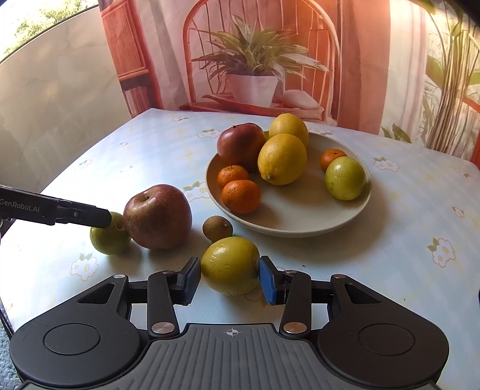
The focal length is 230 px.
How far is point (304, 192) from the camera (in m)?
0.25
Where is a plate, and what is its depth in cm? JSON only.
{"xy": [299, 209], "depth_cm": 23.2}
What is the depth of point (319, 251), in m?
0.20
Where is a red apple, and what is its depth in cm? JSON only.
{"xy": [157, 215], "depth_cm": 18.6}
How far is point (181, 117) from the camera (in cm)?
48.8
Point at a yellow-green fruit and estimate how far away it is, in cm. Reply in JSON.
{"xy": [230, 260], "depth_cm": 12.9}
